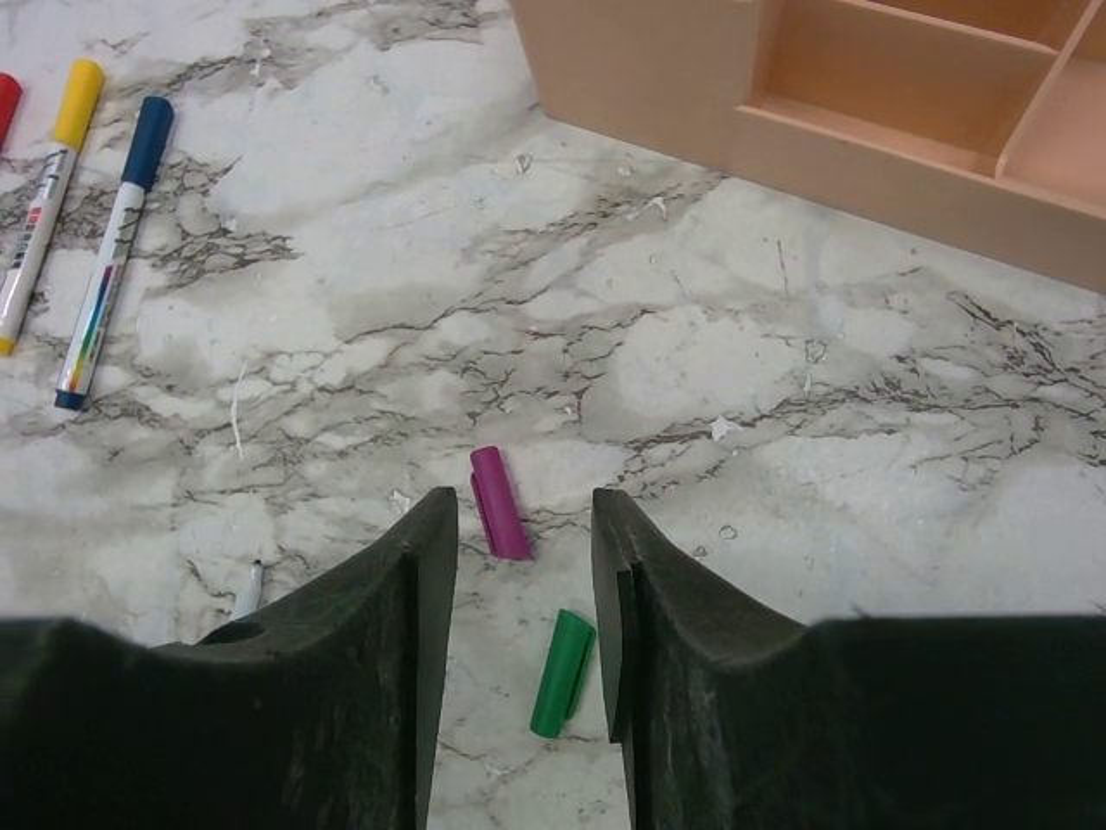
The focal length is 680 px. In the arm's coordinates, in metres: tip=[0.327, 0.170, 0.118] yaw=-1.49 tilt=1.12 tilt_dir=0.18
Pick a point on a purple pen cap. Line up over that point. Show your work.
Purple pen cap: pixel (502, 519)
Going straight down, the gripper lands at: (589, 531)
Offset right in the picture ≈ -0.029 m
Offset up in the picture ≈ 0.003 m
Picture right, in the arm's axes = (cos(yaw), sin(yaw)) = (cos(-1.49), sin(-1.49)) = (0.081, -0.997)
Picture up, in the arm's axes = (-sin(yaw), cos(yaw)) = (0.997, 0.081)
Move = offset right × picture right + offset up × picture up = -0.029 × (0.081, -0.997) + 0.003 × (0.997, 0.081) = (0.001, 0.029) m
New position = tip + move = (0.327, 0.170) + (0.001, 0.029) = (0.328, 0.199) m
Distance to move = √(0.001² + 0.029²) = 0.029 m
Lined up before moving (within 0.02 m)? 0.029 ≥ 0.02, so no
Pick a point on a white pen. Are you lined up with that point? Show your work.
White pen: pixel (251, 587)
Going straight down, the gripper lands at: (589, 531)
Offset right in the picture ≈ -0.132 m
Offset up in the picture ≈ -0.020 m
Picture right, in the arm's axes = (cos(yaw), sin(yaw)) = (cos(-1.49), sin(-1.49)) = (0.081, -0.997)
Picture up, in the arm's axes = (-sin(yaw), cos(yaw)) = (0.997, 0.081)
Move = offset right × picture right + offset up × picture up = -0.132 × (0.081, -0.997) + (-0.020) × (0.997, 0.081) = (-0.031, 0.130) m
New position = tip + move = (0.327, 0.170) + (-0.031, 0.130) = (0.296, 0.300) m
Distance to move = √((-0.031)² + 0.130²) = 0.134 m
Lined up (within 0.02 m)? 0.134 ≥ 0.02, so no
